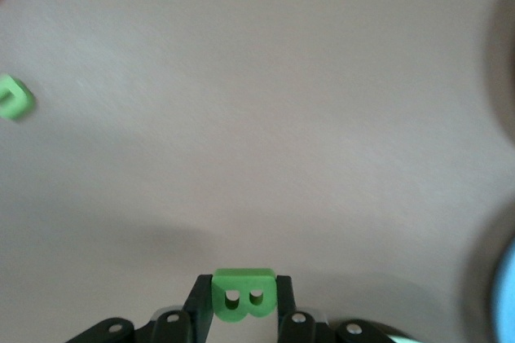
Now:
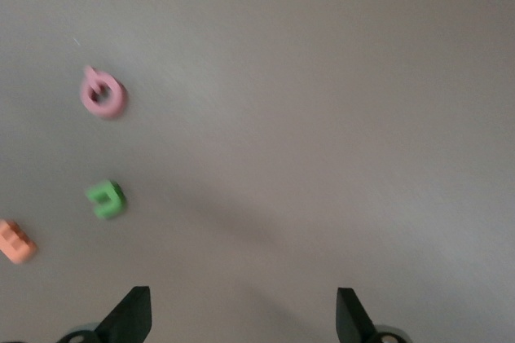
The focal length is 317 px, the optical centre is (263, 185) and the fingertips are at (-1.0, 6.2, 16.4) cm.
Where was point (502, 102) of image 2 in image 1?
out of view
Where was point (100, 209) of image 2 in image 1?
[3, 107]
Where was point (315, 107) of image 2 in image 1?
out of view
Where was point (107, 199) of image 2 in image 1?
[11, 96]
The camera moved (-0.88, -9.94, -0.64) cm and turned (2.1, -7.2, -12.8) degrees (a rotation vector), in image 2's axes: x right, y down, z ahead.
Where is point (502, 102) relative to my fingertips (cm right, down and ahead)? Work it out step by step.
Same point in image 1: out of view, so can't triangulate
Depth by eye ≈ 23.4 cm
Right of the camera ≈ 17.9 cm
Down from the camera ≈ -6.3 cm
Offset = (right, down, depth) − fingertips = (17.9, -6.3, 23.4) − (-1.0, 6.2, 16.4) = (18.9, -12.5, 7.0) cm
Between the fingers? no
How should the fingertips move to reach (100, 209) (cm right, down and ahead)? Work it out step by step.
Same point in image 1: (3, 107)
Lens distortion: small
Corrected for the turn = (3, 107) rotated by (-2.1, 7.2, 12.8) degrees = (85, 79)
Shift in y = 79 − 209 = -130 px
Pixels from centre = 79 − 185 = -106 px
Depth = (focal length × move down − pixels from centre × move ahead) / shift = (317 × (-9.94) − (-106) × (-0.64)) / (-130) = (-3150.98 − 67.84) / (-130) = -3218.82 / (-130) = 24.8 cm
Right of the camera ≈ -12.9 cm
Down from the camera ≈ 1.8 cm
Offset = (right, down, depth) − fingertips = (-12.9, 1.8, 24.8) − (-1.0, 6.2, 16.4) = (-11.9, -4.4, 8.4) cm
Between the fingers? no
